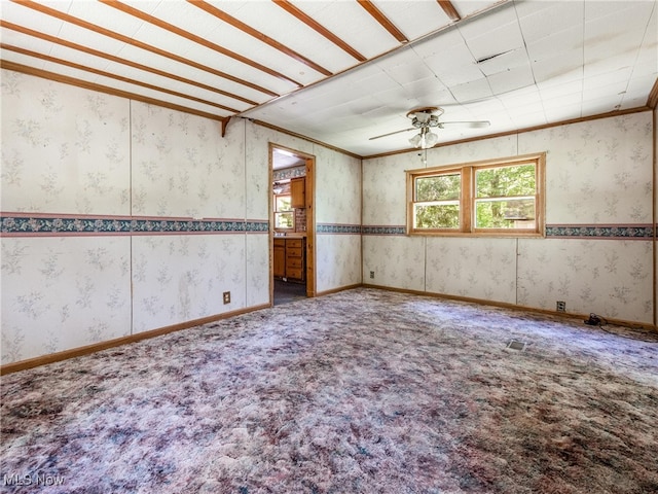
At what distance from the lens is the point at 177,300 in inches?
136

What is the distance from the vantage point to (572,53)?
245 cm

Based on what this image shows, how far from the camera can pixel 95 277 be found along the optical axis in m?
2.89

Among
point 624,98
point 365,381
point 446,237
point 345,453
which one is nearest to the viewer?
point 345,453

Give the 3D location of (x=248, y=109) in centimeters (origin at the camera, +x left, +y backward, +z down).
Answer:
(92, -355, -157)

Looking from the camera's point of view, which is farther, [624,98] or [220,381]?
[624,98]

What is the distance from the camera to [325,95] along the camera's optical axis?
10.5 ft

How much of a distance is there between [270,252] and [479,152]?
348 cm

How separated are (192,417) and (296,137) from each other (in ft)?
13.0

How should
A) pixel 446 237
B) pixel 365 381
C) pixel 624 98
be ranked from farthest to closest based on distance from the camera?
pixel 446 237
pixel 624 98
pixel 365 381

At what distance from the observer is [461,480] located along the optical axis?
54.2 inches

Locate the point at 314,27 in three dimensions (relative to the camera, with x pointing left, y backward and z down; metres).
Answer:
(0.10, -2.09, -1.47)

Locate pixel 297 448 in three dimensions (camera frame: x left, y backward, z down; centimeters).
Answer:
(16, -158, 102)

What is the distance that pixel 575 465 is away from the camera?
1.46 metres

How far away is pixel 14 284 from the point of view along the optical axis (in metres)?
2.48

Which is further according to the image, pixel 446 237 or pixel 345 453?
pixel 446 237

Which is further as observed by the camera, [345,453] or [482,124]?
[482,124]

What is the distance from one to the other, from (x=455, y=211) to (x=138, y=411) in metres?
4.81

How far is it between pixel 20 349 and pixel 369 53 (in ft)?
11.9

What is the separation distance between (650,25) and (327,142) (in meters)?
3.75

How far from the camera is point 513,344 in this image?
303 centimetres

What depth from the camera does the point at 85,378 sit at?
7.71 feet

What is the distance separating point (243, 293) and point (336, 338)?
1550 mm
